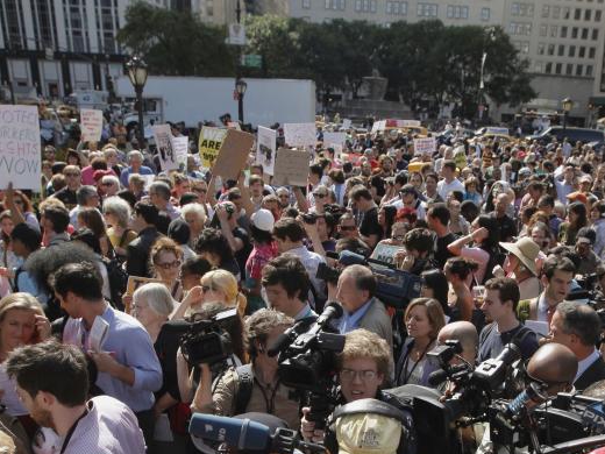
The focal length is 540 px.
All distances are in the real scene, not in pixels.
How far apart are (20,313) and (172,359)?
3.22 feet

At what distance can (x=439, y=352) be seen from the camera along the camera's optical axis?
2402 mm

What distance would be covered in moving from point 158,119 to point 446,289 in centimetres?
2665

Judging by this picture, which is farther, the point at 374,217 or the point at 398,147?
the point at 398,147

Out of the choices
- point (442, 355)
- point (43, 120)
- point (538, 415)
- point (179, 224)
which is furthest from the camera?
point (43, 120)

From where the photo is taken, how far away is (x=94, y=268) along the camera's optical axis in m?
3.61

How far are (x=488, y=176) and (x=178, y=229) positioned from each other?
9525mm

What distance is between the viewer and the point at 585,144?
2625cm

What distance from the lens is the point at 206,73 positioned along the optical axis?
5772 centimetres

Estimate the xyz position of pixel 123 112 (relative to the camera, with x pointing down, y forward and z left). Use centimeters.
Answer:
(-846, 4142, 1314)

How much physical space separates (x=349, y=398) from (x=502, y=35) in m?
69.2

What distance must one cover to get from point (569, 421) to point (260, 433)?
1.17 m

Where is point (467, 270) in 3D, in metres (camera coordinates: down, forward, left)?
(0.38, 4.64, -1.43)

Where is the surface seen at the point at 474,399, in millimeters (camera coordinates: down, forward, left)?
(742, 2276, -739)

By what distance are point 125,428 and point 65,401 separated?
0.28m

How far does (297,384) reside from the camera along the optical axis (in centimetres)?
212

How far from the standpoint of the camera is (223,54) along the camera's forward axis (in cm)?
5741

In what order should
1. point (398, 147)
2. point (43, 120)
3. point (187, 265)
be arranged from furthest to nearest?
point (43, 120)
point (398, 147)
point (187, 265)

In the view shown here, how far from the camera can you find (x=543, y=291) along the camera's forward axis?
185 inches

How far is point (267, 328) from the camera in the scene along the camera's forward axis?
2967 millimetres

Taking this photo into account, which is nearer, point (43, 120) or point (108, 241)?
point (108, 241)

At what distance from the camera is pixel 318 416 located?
7.07ft
